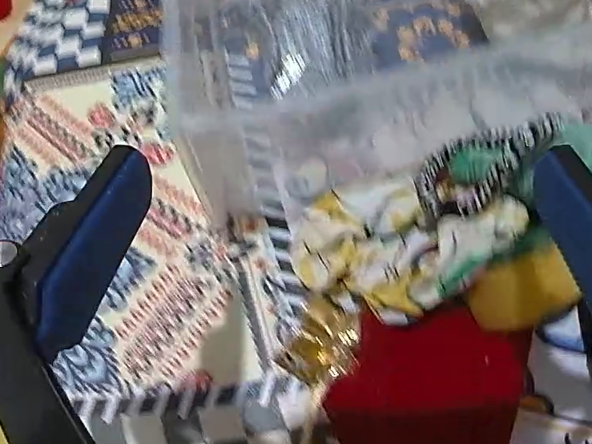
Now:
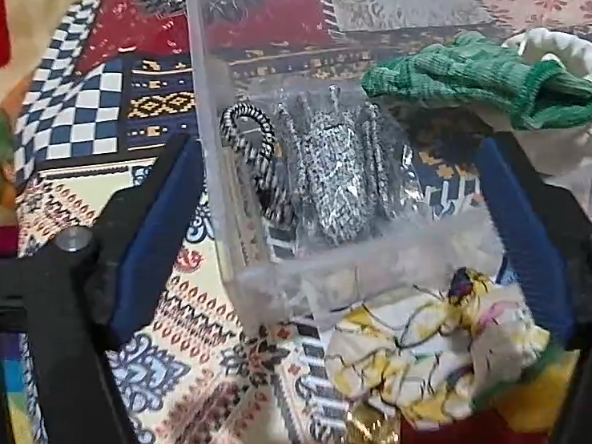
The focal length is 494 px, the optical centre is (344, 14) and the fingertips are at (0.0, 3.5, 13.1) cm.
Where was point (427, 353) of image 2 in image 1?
[394, 237]
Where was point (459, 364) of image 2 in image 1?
[426, 244]
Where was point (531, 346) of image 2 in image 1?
[507, 224]
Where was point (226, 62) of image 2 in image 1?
out of view
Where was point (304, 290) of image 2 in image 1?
[274, 179]
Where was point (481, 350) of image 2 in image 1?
[447, 226]
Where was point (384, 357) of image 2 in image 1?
[351, 243]
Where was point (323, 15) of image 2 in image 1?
out of view
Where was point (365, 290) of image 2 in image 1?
[336, 180]
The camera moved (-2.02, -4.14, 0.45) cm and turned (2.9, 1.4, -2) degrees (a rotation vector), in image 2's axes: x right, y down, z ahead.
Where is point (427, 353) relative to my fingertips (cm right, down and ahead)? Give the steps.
In image 1: (394, 237)
Lens distortion: too large to triangulate
Estimated depth ≈ 15.8 cm
Right of the camera ≈ 3.2 cm
Down from the camera ≈ 13.2 cm
Offset = (right, down, depth) - fingertips = (3.2, 13.2, 15.8) - (0.0, 3.5, 13.1) = (3.2, 9.7, 2.7) cm
Between the fingers? no
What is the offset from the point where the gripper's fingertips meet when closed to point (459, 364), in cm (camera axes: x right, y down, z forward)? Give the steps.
In image 1: (426, 244)
Lens distortion: too large to triangulate
Estimated depth ≈ 14.2 cm
Right of the camera ≈ 4.2 cm
Down from the camera ≈ 12.6 cm
Offset = (right, down, depth) - fingertips = (4.2, 12.6, 14.2) - (0.0, 3.5, 13.1) = (4.2, 9.1, 1.1) cm
Between the fingers? no
